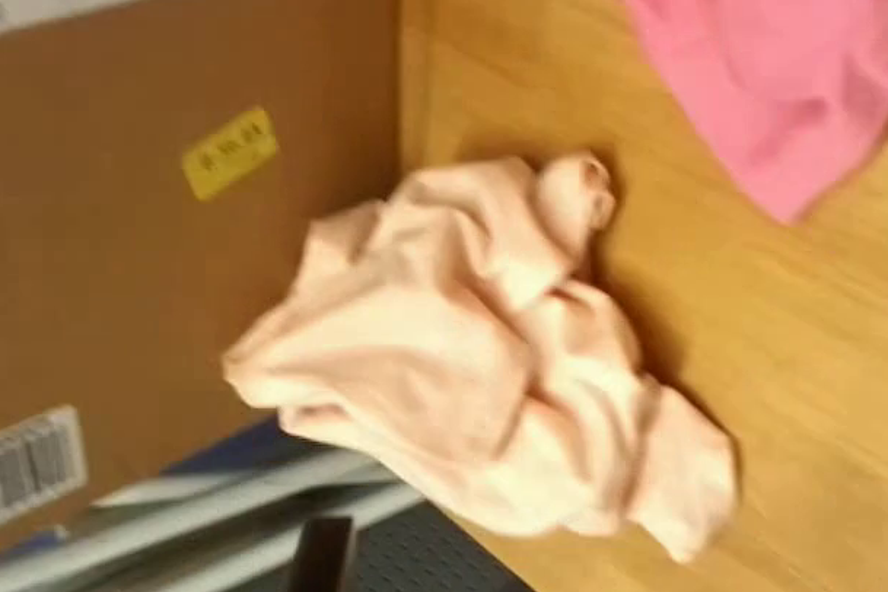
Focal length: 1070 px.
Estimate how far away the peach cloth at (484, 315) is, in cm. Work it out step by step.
Real size ~ 22.6 cm
Opposite edges: (309, 229), (724, 433)
Apparent size = sqrt((724 - 309)**2 + (433 - 229)**2) = 462 px
Depth = focal length * real size / apparent size = 1070 * 22.6 / 462 = 52.3 cm
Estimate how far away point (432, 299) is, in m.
0.475
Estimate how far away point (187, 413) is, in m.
0.570
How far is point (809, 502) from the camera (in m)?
0.471
